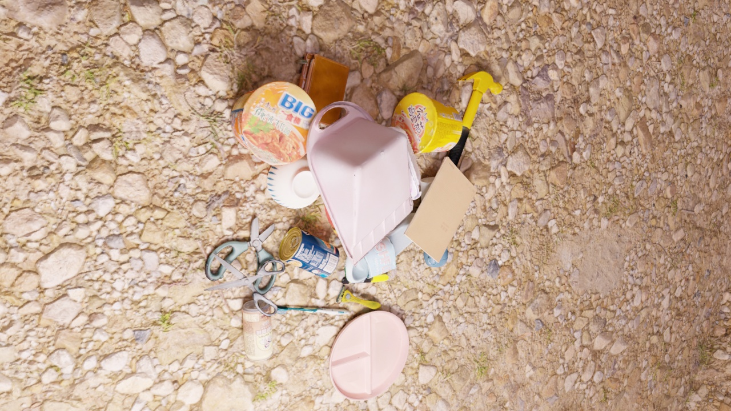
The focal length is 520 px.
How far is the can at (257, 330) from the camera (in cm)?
109.0
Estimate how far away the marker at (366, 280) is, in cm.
124.0
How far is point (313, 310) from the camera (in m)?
1.171
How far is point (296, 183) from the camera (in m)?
1.039
